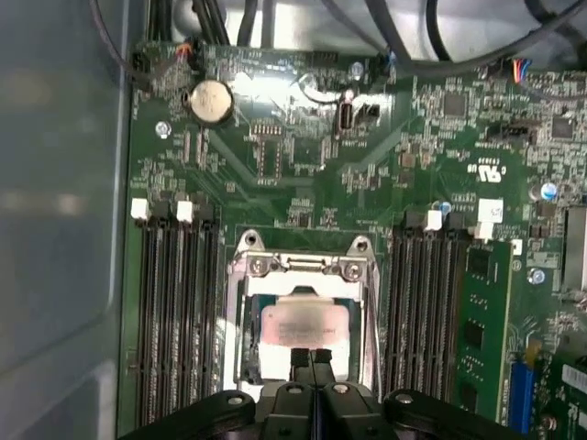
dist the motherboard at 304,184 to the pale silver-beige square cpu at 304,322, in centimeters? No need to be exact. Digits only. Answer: 7
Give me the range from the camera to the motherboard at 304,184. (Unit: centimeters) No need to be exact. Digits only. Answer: 18
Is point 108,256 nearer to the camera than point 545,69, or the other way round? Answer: point 108,256
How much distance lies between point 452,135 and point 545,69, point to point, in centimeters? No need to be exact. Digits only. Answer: 7
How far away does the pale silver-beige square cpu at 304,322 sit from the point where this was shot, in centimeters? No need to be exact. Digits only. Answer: 18
